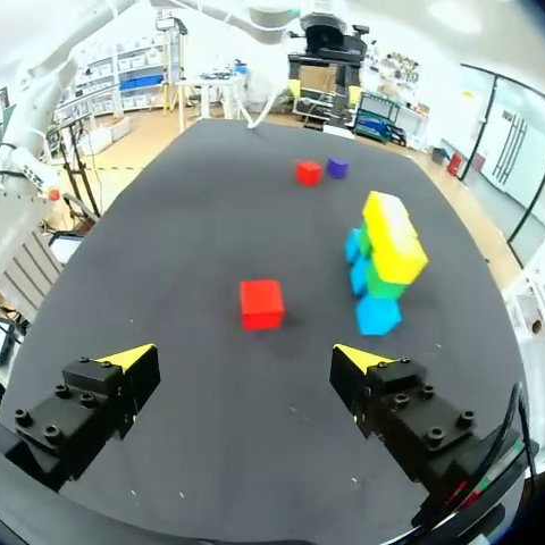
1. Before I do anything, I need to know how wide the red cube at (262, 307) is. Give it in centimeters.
3.3cm
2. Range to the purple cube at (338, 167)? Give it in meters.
0.389m
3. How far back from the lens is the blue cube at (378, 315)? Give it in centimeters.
18.5cm
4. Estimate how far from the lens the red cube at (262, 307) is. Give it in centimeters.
18.3cm
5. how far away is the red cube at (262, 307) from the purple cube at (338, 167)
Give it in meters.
0.327m
